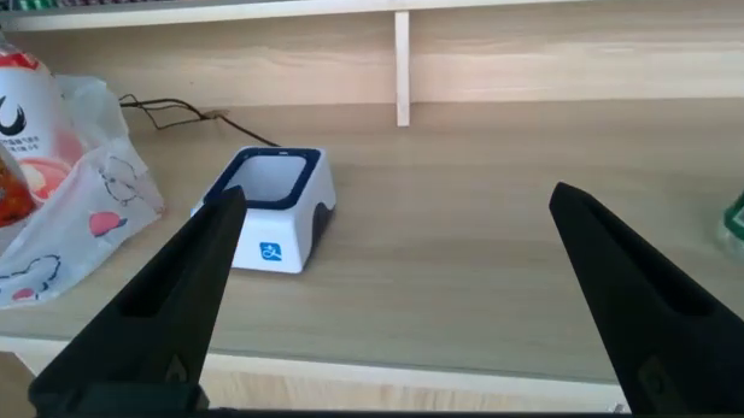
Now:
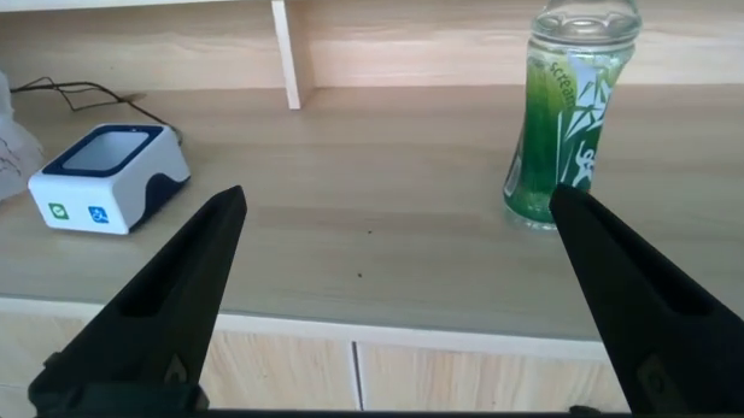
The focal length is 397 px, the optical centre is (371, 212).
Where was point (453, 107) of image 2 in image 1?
[578, 124]
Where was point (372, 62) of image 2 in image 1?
[478, 76]
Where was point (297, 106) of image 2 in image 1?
[406, 123]
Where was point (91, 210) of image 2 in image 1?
[262, 246]
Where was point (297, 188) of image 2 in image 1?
[460, 216]
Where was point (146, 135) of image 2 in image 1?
[303, 159]
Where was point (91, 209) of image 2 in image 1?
[263, 245]
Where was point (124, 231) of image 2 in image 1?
[298, 270]
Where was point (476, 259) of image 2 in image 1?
[723, 300]
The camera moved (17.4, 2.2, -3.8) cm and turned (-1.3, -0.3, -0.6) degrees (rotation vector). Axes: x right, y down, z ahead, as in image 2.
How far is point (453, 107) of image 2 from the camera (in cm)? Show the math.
Match in image 1: (578, 124)
Lens distortion: small
Corrected for the turn = (578, 124) rotated by (1.3, 0.3, 0.6) degrees = (583, 116)
Shift in x = 583 - 453 = 130 px
Pixels from centre = 583 - 371 = 212 px
Depth = (focal length · move right - pixels from centre · move ahead) / shift = (397 · 17.4 - 212 · (-3.8)) / 130 = (6907.8 - (-805.6)) / 130 = 7713.4 / 130 = 59.3 cm
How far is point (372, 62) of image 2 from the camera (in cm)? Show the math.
Match in image 1: (478, 76)
Lens distortion: small
Corrected for the turn = (478, 76) rotated by (1.3, 0.3, 0.6) degrees = (483, 67)
Shift in x = 483 - 372 = 111 px
Pixels from centre = 483 - 371 = 112 px
Depth = (focal length · move right - pixels from centre · move ahead) / shift = (397 · 17.4 - 112 · (-3.8)) / 111 = (6907.8 - (-425.6)) / 111 = 7333.4 / 111 = 66.1 cm
